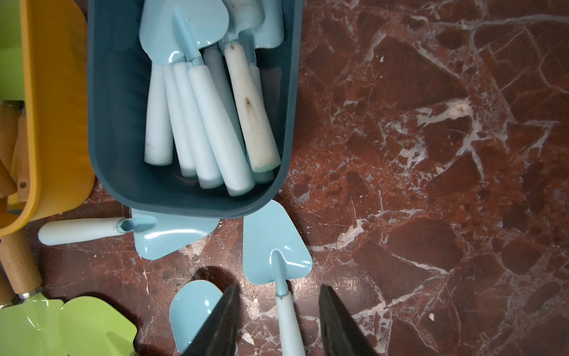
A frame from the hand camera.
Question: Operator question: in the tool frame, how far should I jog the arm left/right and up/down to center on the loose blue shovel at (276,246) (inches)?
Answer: Left: 0.1 in / down: 2.7 in

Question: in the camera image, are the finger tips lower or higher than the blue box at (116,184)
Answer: Lower

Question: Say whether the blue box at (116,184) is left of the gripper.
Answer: Yes

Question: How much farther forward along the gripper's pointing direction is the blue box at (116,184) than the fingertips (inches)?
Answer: Approx. 3.3 in

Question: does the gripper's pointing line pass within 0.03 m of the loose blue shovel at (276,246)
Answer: No

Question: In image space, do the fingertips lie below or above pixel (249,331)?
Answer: Above

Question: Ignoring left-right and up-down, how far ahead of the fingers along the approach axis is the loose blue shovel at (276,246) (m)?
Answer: Approx. 0.099 m

